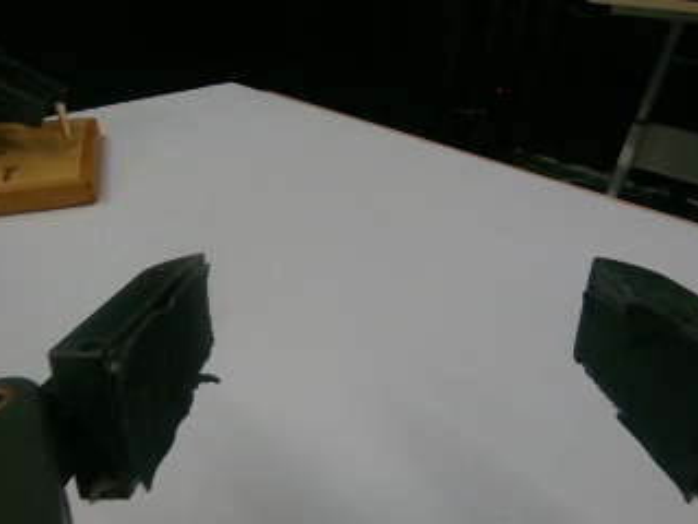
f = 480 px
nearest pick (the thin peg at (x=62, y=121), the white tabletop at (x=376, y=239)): the white tabletop
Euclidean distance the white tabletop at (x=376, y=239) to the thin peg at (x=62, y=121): 0.312m
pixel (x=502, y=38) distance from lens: 1.806m
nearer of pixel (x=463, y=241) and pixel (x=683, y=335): pixel (x=683, y=335)
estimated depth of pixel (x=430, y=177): 0.466m
